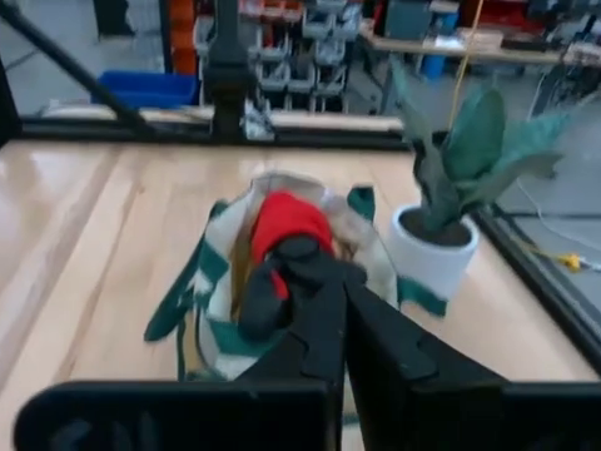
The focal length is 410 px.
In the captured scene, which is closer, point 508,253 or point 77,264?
point 77,264

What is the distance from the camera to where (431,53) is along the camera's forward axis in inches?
86.61

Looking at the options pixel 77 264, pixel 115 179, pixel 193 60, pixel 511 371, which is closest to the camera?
pixel 511 371

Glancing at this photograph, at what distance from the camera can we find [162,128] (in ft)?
2.329

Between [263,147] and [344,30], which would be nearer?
[263,147]

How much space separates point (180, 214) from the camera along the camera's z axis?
55.1 centimetres

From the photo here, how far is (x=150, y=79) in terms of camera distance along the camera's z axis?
2094mm

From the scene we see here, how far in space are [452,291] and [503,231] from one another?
0.168m

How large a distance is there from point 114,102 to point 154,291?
38.4 cm

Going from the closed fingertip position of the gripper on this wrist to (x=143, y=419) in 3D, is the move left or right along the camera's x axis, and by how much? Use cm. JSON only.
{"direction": "left", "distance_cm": 2.4}

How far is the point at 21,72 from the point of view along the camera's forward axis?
3.038 metres

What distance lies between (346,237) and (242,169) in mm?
386

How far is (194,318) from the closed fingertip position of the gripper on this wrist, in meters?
0.172

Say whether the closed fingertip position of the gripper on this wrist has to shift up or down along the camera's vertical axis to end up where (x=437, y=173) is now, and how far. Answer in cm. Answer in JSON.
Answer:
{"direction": "up", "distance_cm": 6.7}

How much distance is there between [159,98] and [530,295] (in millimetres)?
1992

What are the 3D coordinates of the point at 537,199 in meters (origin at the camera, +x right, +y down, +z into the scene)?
(1.445, -0.156, 2.470)

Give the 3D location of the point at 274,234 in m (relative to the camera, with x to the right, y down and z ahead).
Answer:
(-0.018, 0.007, 0.293)

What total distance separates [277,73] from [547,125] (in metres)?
2.094

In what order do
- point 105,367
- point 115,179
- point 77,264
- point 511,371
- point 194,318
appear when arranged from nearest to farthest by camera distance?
point 194,318 < point 105,367 < point 511,371 < point 77,264 < point 115,179

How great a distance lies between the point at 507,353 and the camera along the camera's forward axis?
0.410 m

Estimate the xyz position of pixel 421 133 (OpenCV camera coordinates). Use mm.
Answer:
(113, -86, 380)

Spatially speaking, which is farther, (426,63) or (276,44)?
(426,63)

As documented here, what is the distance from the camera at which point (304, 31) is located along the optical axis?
2.117 meters

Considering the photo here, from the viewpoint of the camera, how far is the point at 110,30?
3722 mm

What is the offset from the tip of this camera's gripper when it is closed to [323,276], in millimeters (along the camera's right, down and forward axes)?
(4, 13, 148)

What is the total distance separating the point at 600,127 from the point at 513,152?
4.333 m

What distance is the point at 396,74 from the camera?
1.209ft
